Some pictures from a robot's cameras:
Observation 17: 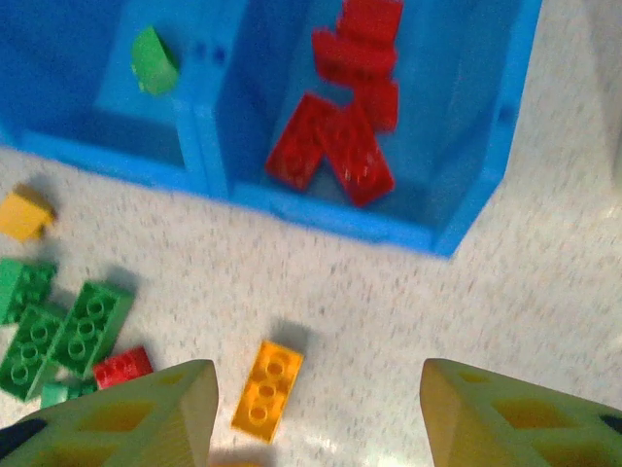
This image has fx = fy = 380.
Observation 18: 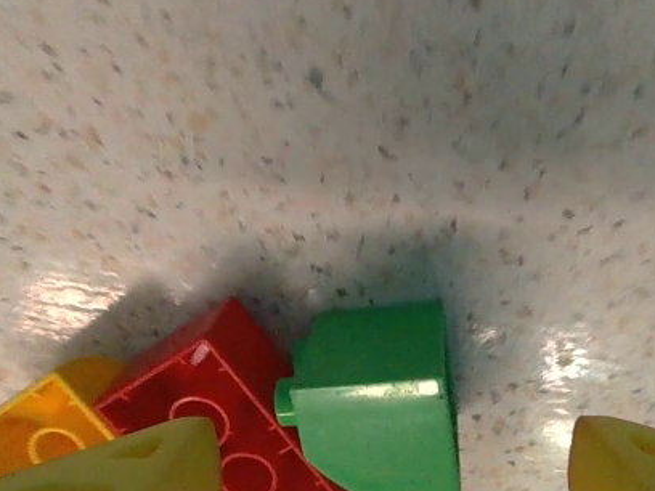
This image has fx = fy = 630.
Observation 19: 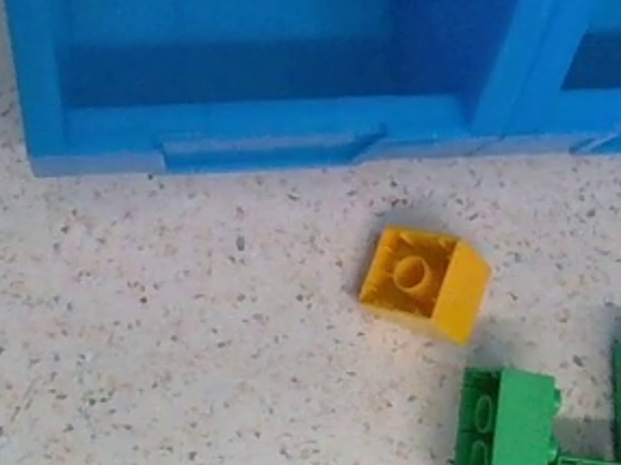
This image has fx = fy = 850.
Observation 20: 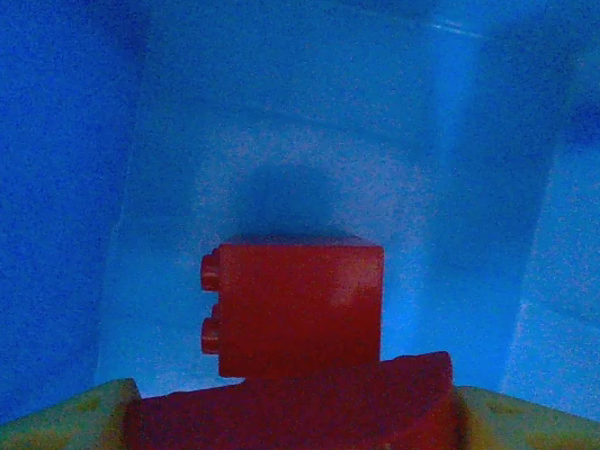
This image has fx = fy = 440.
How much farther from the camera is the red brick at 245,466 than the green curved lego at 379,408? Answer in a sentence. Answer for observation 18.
Depth difference is 21 millimeters.
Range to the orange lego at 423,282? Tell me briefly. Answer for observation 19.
Close to 302 millimeters.
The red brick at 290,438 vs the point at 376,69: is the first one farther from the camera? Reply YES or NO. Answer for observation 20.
NO
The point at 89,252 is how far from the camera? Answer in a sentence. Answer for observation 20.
Its depth is about 120 millimeters.
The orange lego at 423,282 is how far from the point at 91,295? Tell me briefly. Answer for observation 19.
Close to 117 millimeters.
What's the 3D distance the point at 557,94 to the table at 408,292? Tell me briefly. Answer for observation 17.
Somewhere around 187 millimeters.
